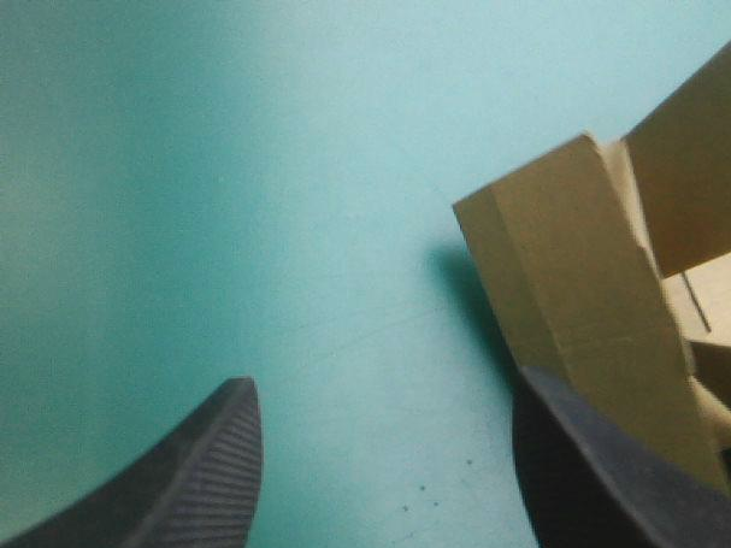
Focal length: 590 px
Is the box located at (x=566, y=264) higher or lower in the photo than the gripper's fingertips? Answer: higher
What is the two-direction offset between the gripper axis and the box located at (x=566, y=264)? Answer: right: 8.8 centimetres and down: 3.1 centimetres
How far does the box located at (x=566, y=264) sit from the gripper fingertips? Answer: roughly 18.9 centimetres
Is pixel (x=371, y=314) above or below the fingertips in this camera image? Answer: above
